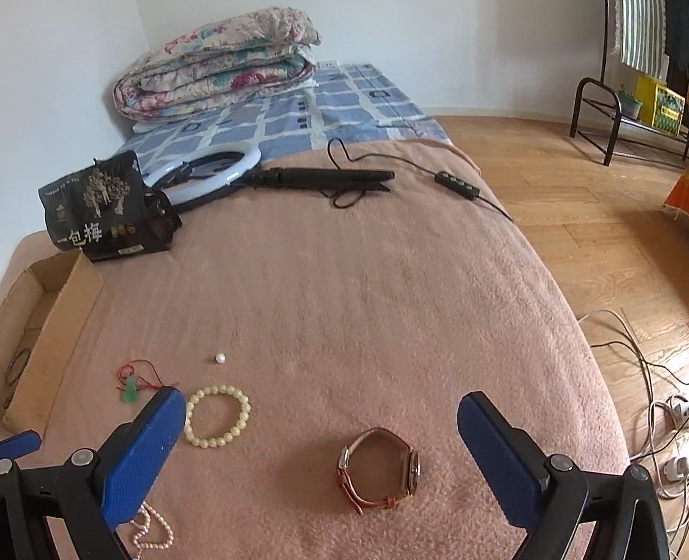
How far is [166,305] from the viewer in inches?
13.22

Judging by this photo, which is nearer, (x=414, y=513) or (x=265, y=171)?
(x=414, y=513)

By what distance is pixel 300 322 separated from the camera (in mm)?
303

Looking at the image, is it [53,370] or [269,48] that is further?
[269,48]

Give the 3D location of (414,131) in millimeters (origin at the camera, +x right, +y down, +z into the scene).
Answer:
(147, -305, 620)

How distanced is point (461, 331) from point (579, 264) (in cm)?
73.8

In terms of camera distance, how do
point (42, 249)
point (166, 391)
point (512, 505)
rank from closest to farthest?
1. point (512, 505)
2. point (166, 391)
3. point (42, 249)

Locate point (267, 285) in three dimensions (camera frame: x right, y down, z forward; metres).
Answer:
(-0.080, 0.006, 0.340)

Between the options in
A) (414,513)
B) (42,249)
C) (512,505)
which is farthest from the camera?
(42,249)

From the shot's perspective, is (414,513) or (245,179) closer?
(414,513)

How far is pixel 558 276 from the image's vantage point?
73.4cm

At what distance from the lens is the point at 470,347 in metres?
0.27

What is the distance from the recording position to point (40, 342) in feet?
0.77

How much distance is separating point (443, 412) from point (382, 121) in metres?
0.64

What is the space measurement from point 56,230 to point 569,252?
1.18 meters

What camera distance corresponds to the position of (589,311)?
64.4 centimetres

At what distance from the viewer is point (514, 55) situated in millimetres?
1254

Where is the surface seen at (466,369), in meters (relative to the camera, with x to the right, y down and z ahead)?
(0.102, 0.073, 0.254)

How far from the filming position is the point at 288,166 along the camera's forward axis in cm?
51.4

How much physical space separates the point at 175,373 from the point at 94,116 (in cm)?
107.0

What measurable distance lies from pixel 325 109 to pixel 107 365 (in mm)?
766

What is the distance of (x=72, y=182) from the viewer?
343 millimetres

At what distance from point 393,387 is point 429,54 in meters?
1.61
